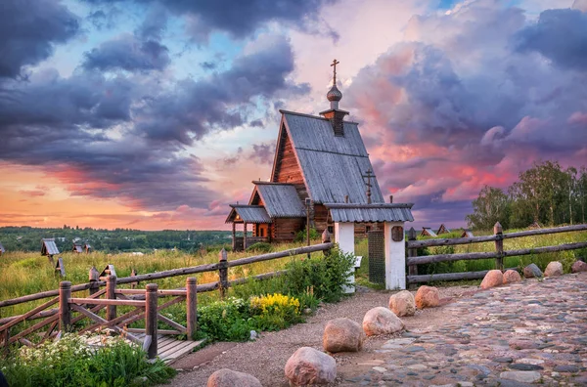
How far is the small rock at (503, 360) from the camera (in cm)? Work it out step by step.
Opposite edges: (493, 359), (512, 359)
Real size ≈ 26.5 cm
Apparent size = 512 − 493 = 19 px
Focal length ≈ 480 px
Distance from the camera = focal length × real size / apparent size = 480 × 26.5 / 19 = 669.5 cm
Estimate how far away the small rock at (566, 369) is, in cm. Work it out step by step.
Opposite edges: (554, 368), (578, 368)
Real size ≈ 30.9 cm
Apparent size = 578 − 554 = 24 px
Distance from the camera = focal length × real size / apparent size = 480 × 30.9 / 24 = 618.0 cm
